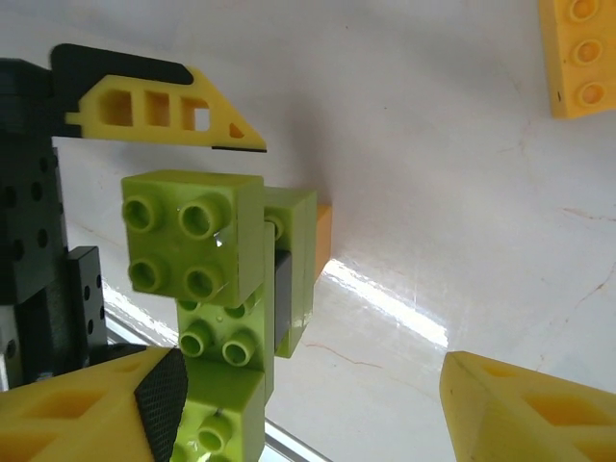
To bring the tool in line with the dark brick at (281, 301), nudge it left.
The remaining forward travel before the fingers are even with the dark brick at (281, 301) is 3.8 cm.
